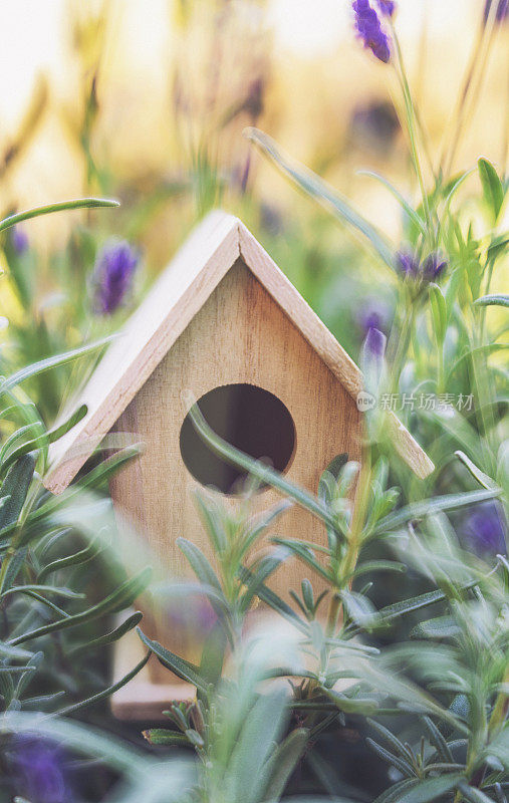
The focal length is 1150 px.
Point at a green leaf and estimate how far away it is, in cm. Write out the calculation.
Location: (322, 193)
Edge pixels: (245, 128), (393, 255)
Size in the image = sqrt((393 - 245)^2 + (255 - 128)^2) = 195 px
Real size ≈ 4.2 cm
Depth = focal length * real size / size in the image = 1150 * 4.2 / 195 = 24.8 cm
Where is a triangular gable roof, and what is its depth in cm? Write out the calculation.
Location: (171, 325)
Edge pixels: (53, 446), (306, 304)
Size in the image = sqrt((306 - 53)^2 + (446 - 304)^2) = 290 px
Real size ≈ 6.7 cm
Depth = focal length * real size / size in the image = 1150 * 6.7 / 290 = 26.6 cm
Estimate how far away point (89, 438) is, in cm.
25.7
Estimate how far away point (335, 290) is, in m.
0.369
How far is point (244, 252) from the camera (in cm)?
26.4
